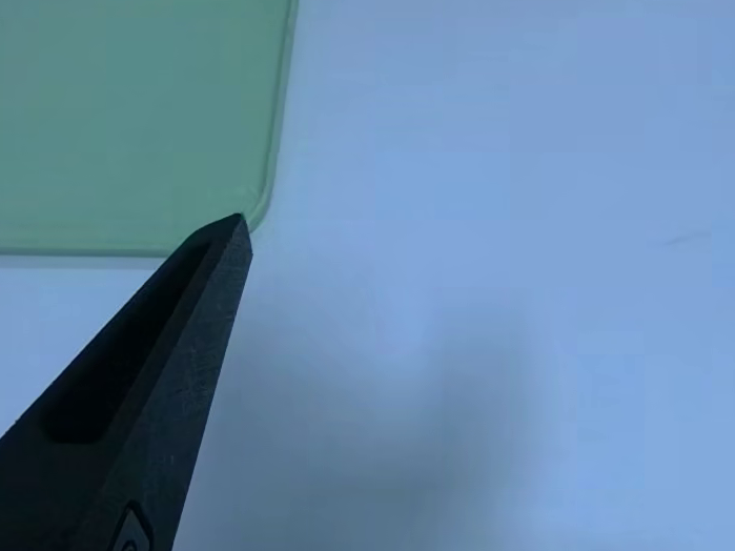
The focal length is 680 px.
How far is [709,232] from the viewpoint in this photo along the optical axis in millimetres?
303

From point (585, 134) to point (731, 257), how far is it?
92 mm

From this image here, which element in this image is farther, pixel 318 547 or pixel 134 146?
pixel 134 146

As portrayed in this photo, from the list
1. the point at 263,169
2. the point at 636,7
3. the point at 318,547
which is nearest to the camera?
the point at 318,547

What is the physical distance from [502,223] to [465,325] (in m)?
0.05

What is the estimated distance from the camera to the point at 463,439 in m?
0.27

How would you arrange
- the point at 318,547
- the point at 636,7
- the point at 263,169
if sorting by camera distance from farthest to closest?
the point at 636,7, the point at 263,169, the point at 318,547

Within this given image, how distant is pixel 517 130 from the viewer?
333 mm

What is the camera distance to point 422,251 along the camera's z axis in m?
0.31

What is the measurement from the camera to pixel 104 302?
30.9cm

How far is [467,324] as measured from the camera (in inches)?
11.53

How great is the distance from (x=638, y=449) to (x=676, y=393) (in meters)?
0.03

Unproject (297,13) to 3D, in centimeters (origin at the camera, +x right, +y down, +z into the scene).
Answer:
(-3.7, -14.1, 37.1)

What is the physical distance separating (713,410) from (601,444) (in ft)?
0.17

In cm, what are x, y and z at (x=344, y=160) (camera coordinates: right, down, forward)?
(-1.0, -5.5, 33.2)

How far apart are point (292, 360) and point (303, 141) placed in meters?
0.11

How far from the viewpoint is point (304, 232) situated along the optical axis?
12.47 inches

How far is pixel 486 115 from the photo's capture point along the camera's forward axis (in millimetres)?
338

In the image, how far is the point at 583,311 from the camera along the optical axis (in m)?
0.29

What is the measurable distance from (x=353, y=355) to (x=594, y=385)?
0.10 metres

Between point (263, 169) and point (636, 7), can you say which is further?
point (636, 7)

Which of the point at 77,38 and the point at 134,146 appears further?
the point at 77,38

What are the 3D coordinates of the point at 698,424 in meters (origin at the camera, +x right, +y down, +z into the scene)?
(0.137, 0.062, 0.268)
